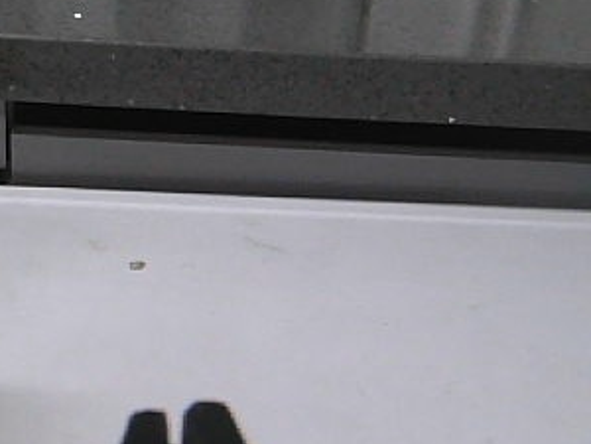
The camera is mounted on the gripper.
So how far away from us is the spot at pixel (182, 279) in this picture (mm)? No need to be exact. 504 mm from the camera.
Check the photo: how much farther is the spot at pixel (584, 259) than the spot at pixel (12, 298) (mm)? No need to be exact. It's 105 mm farther away.
the spot at pixel (406, 218) further than 900 mm from cam
(yes/no) No
Give me the range from the camera to the spot at pixel (132, 20). Give it in mm. No need to be exact. Close to 585 mm.
Quick one: depth of the spot at pixel (182, 89) (mm)? No need to be exact. The depth is 556 mm.
distance from camera to the spot at pixel (450, 52) (mm)? No need to be exact. About 585 mm from the camera.
